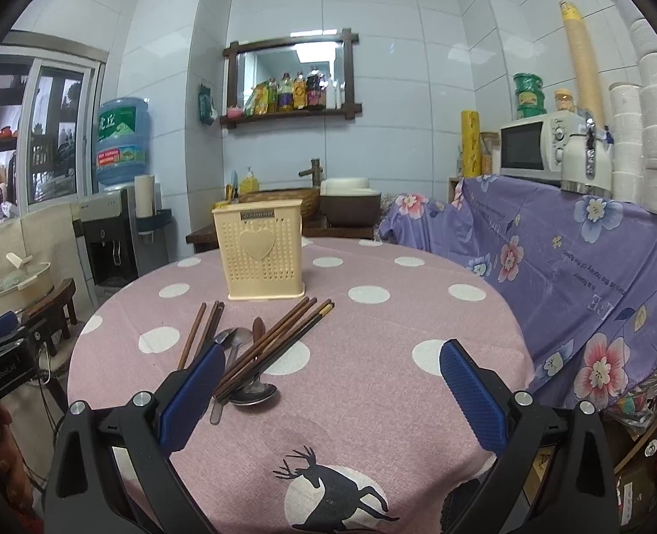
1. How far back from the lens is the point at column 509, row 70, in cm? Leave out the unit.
78.2
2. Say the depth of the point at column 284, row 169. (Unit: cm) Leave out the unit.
138.3
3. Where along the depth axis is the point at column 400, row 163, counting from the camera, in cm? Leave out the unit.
134.5
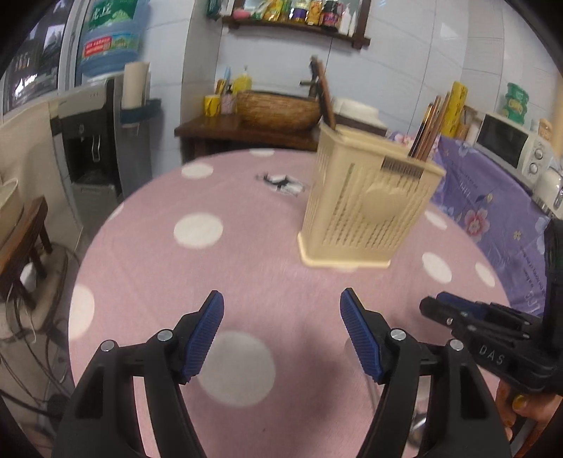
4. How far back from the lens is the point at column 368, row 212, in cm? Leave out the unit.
21.3
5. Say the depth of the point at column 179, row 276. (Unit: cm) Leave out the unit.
21.7
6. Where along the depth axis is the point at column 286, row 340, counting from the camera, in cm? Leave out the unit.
18.4
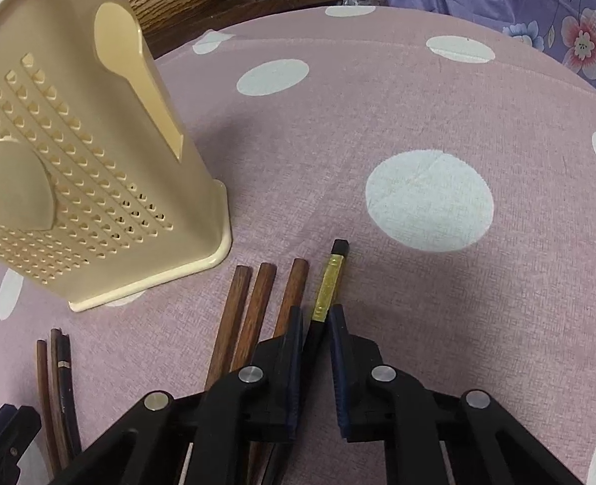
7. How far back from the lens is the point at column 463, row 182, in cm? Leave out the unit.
15.0
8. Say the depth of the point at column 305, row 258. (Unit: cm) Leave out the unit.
14.9
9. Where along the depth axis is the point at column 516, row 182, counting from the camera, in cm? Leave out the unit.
14.1
